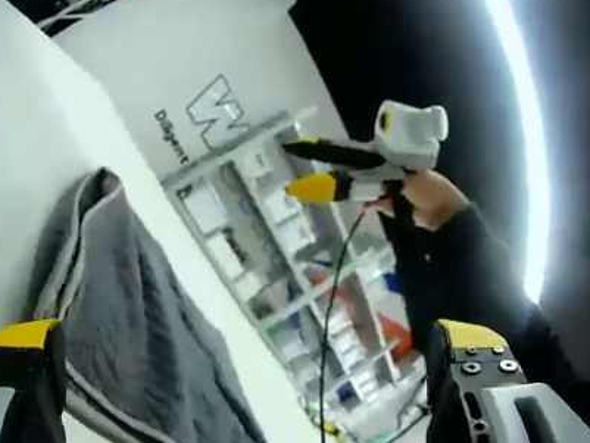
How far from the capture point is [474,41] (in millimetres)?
1736

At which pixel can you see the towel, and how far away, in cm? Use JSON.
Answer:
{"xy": [143, 345], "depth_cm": 20.3}

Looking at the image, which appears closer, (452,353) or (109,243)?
(452,353)

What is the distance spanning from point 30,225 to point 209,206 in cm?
247.8

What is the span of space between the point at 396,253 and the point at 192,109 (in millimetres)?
3124

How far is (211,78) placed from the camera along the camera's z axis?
2.59 metres

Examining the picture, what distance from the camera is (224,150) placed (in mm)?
2791

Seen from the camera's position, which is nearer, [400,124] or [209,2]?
[400,124]

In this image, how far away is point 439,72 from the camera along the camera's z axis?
7.146ft

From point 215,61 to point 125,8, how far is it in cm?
100.5

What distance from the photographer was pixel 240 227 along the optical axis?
315.0cm

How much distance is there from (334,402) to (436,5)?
4805mm

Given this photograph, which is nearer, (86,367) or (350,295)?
(86,367)

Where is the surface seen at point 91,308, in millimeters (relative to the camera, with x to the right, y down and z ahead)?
(-125, 59, 163)

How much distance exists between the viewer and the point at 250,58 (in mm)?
2681

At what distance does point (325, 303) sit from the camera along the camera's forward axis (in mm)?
3468

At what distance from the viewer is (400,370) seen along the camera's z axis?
4681mm

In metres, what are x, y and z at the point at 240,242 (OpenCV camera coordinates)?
(-0.559, 0.216, 3.198)
